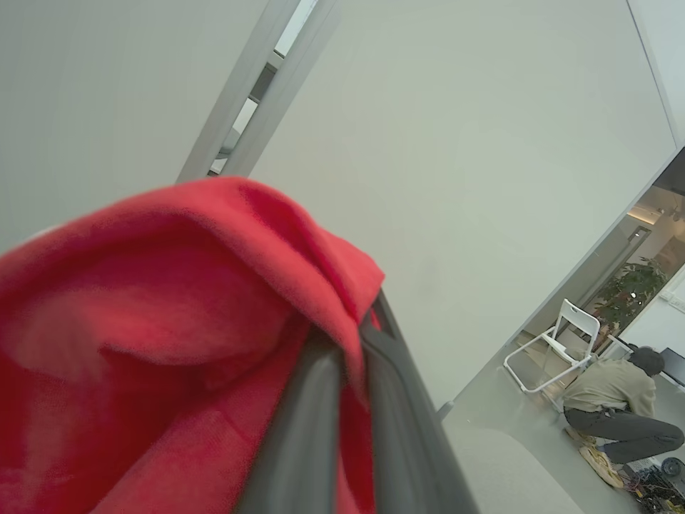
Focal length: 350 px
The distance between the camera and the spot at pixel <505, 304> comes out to 1016 mm.
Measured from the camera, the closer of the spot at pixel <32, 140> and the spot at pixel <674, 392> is the spot at pixel <32, 140>.
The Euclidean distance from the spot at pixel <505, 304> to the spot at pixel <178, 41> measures 984 mm.
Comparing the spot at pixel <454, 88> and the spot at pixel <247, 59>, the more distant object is the spot at pixel <454, 88>.
